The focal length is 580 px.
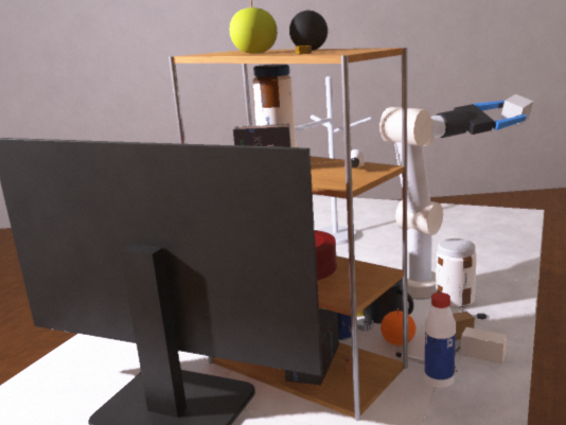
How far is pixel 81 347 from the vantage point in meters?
1.15

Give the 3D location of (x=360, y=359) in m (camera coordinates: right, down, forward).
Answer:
(0.137, 0.258, 1.000)

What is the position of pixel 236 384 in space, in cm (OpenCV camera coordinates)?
(-7.5, 28.5, 96.5)

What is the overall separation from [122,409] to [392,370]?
439 millimetres

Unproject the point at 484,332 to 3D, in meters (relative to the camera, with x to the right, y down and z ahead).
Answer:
(0.359, 0.213, 0.996)

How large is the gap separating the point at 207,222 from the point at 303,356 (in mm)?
227

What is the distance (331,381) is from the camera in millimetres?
949

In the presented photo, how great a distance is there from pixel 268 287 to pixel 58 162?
1.179 ft

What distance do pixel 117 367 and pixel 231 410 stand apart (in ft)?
0.92

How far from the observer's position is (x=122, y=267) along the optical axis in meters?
0.88

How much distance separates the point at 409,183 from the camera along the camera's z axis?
1.14m

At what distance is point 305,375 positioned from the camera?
0.94 metres

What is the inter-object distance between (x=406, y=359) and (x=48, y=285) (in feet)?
1.97

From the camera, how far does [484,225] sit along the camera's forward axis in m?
1.62

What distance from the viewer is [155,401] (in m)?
0.91

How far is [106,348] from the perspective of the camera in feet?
3.74

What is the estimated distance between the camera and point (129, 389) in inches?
38.56
